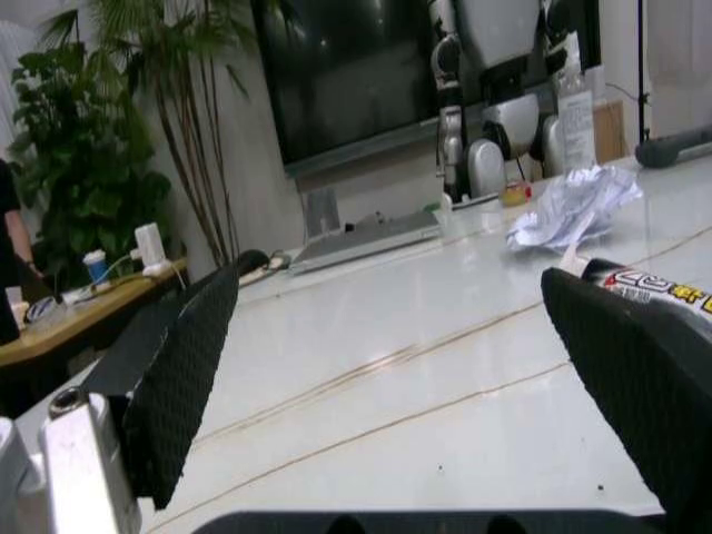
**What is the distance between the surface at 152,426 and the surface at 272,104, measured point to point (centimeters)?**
They're about 251.4 cm apart.

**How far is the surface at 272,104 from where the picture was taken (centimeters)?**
I'd estimate 238.9 cm.

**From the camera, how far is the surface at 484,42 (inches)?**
It's roughly 36.6 in from the lens.

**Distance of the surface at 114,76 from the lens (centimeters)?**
Somewhere near 192.7 cm.

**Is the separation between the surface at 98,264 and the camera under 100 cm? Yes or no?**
no

